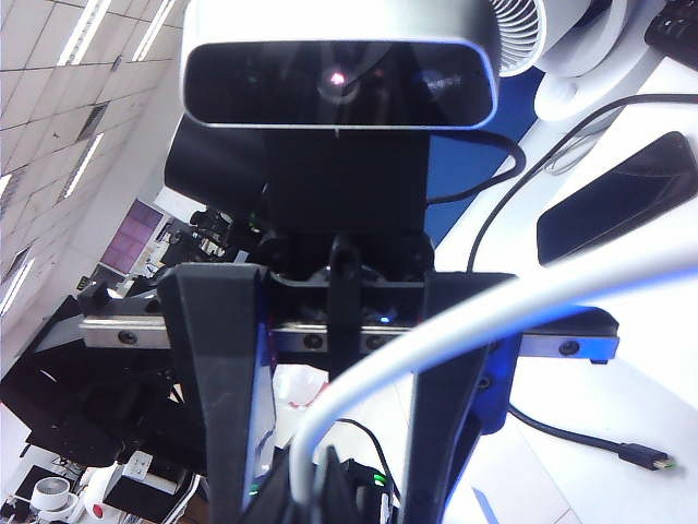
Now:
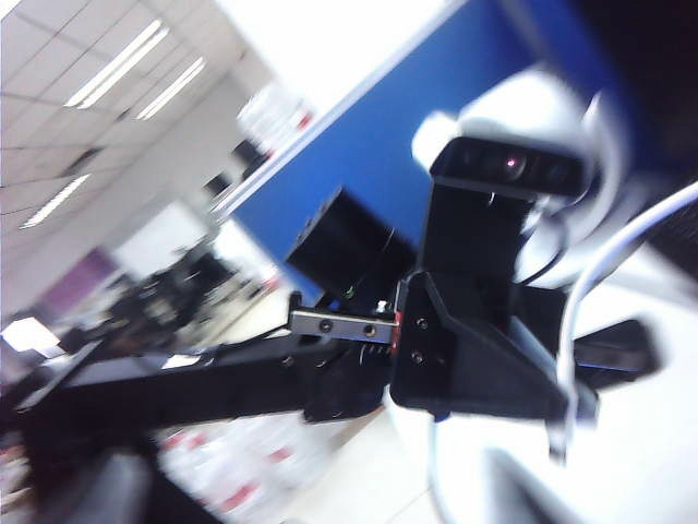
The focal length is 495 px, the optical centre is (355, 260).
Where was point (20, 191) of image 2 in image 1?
[46, 165]
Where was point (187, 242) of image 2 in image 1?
hidden
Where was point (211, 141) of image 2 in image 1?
hidden
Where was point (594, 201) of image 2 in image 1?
[608, 10]
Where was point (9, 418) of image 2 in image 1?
moved
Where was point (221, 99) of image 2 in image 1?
hidden
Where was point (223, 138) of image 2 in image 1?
hidden
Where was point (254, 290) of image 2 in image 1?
hidden
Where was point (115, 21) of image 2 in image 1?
out of view
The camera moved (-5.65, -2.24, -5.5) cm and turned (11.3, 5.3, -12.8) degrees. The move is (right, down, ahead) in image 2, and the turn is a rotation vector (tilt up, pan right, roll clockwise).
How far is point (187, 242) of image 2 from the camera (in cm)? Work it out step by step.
In image 1: hidden, so can't triangulate
Estimated depth ≈ 570.7 cm
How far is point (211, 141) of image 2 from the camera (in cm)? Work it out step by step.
In image 1: hidden, so can't triangulate
Estimated depth ≈ 573.8 cm
